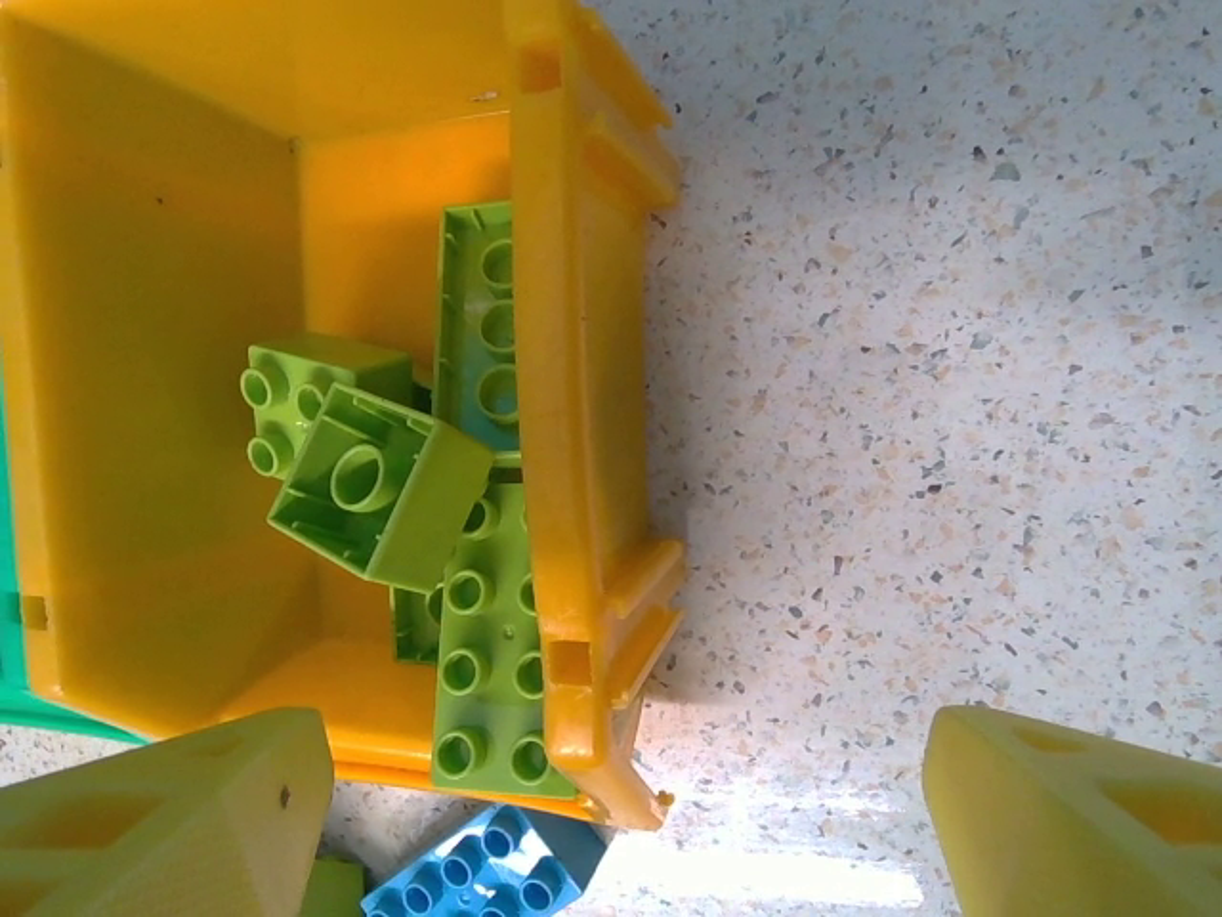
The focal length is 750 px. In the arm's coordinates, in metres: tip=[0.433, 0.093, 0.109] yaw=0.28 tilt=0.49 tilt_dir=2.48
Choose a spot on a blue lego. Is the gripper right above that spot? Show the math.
Blue lego: pixel (516, 860)
Where the gripper would land: (740, 580)
Offset right in the image ≈ -0.056 m
Offset up in the image ≈ -0.074 m
Image right, in the arm's axes = (cos(yaw), sin(yaw)) = (cos(0.28), sin(0.28)) = (0.961, 0.276)
Image up, in the arm's axes = (-sin(yaw), cos(yaw)) = (-0.276, 0.961)
Move = offset right × image right + offset up × image up = -0.056 × (0.961, 0.276) + (-0.074) × (-0.276, 0.961) = (-0.033, -0.087) m
Goal = tip + move = (0.433, 0.093) + (-0.033, -0.087) = (0.400, 0.006) m
Distance to move = √((-0.033)² + (-0.087)²) = 0.093 m
Lined up (within 0.02 m)? 0.093 ≥ 0.02, so no
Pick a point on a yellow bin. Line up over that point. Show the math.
Yellow bin: pixel (231, 172)
Where the gripper would land: (740, 580)
Offset right in the image ≈ -0.122 m
Offset up in the image ≈ 0.102 m
Image right, in the arm's axes = (cos(yaw), sin(yaw)) = (cos(0.28), sin(0.28)) = (0.961, 0.276)
Image up, in the arm's axes = (-sin(yaw), cos(yaw)) = (-0.276, 0.961)
Move = offset right × image right + offset up × image up = -0.122 × (0.961, 0.276) + 0.102 × (-0.276, 0.961) = (-0.145, 0.064) m
Goal = tip + move = (0.433, 0.093) + (-0.145, 0.064) = (0.288, 0.157) m
Distance to move = √((-0.145)² + 0.064²) = 0.158 m
Already lined up (within 0.02 m)? 0.158 ≥ 0.02, so no
